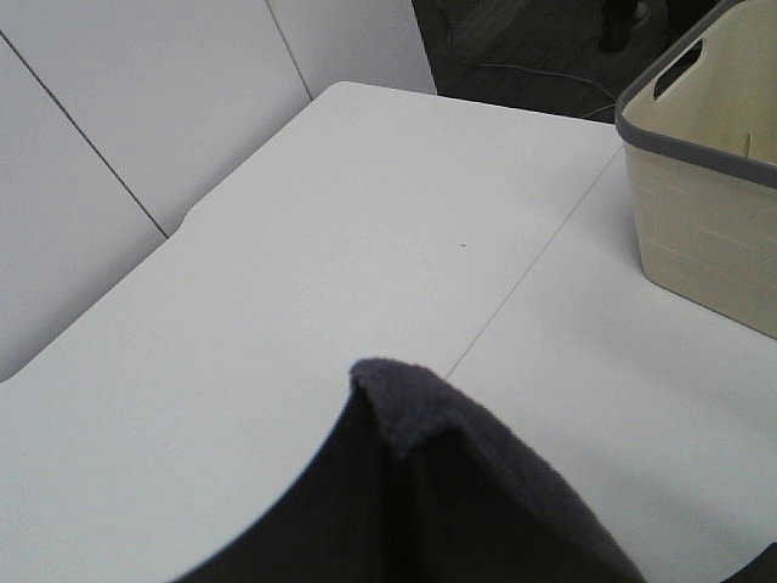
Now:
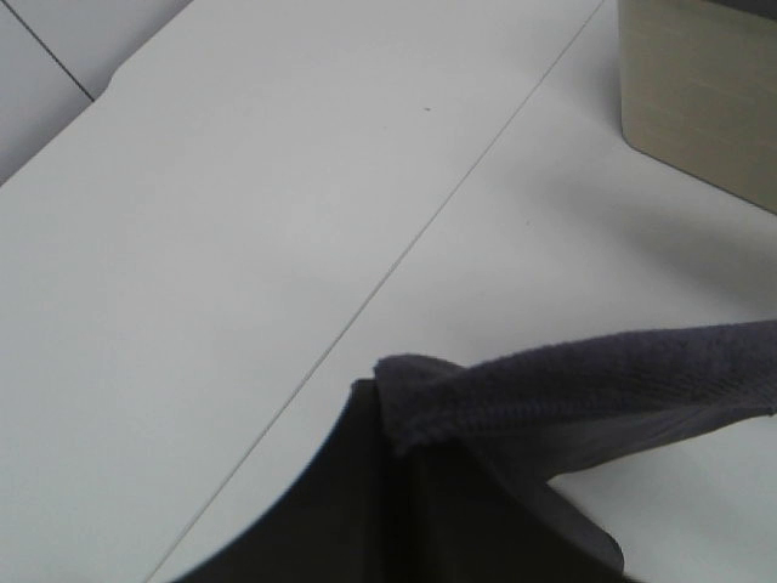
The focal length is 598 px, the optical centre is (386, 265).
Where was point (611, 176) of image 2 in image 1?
[634, 309]
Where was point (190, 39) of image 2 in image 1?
[253, 184]
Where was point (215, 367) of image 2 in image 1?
[268, 485]
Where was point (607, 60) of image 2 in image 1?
[624, 204]
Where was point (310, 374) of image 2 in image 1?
hidden
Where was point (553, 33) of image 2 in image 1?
[573, 181]
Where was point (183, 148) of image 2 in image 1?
[245, 279]
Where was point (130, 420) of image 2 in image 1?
[186, 537]
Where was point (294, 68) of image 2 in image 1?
[344, 209]
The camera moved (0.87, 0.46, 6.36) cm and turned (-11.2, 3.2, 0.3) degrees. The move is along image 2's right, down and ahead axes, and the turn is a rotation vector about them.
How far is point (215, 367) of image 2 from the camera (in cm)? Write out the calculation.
Same point in image 1: (268, 485)
Lens distortion: small
Without the rotation = (268, 485) rotated by (11.2, -3.2, -0.3) degrees = (240, 362)
Shift in x = 240 - 215 = 25 px
Pixels from centre = 240 - 386 = -146 px
Depth = (focal length * move right - pixels from centre * move ahead) / shift = (598 * 0.87 - (-146) * 6.36) / 25 = (520.26 - (-928.56)) / 25 = 1448.82 / 25 = 58.0 cm
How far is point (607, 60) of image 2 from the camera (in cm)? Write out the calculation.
Same point in image 1: (624, 204)
Lens distortion: small
Without the rotation = (624, 204) rotated by (11.2, -3.2, -0.3) degrees = (594, 83)
Shift in y = 83 - 60 = 23 px
Pixels from centre = 83 - 265 = -182 px
Depth = (focal length * move down - pixels from centre * move ahead) / shift = (598 * 0.46 - (-182) * 6.36) / 23 = (275.08 - (-1157.52)) / 23 = 1432.6 / 23 = 62.3 cm
